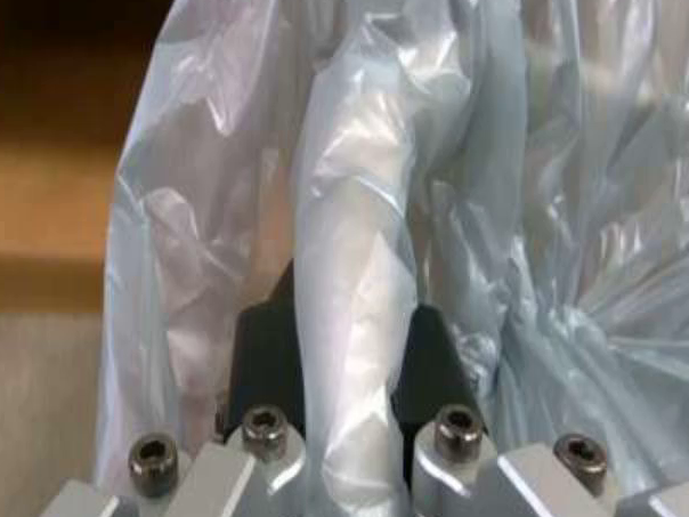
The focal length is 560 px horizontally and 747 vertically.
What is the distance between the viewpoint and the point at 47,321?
408 millimetres

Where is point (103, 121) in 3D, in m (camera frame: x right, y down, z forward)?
(-0.195, -0.083, 0.435)

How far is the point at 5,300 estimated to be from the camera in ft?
1.289

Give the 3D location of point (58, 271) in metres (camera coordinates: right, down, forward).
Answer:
(-0.202, 0.006, 0.373)

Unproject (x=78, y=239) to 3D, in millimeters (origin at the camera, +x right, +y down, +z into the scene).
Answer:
(-186, -10, 371)

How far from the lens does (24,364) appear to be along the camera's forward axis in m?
0.388

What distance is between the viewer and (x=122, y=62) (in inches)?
18.75

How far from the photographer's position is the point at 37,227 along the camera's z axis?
14.52 inches

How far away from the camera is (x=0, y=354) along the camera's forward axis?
15.26 inches

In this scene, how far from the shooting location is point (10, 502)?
338mm

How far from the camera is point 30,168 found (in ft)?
1.291

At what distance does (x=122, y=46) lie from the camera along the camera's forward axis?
487mm
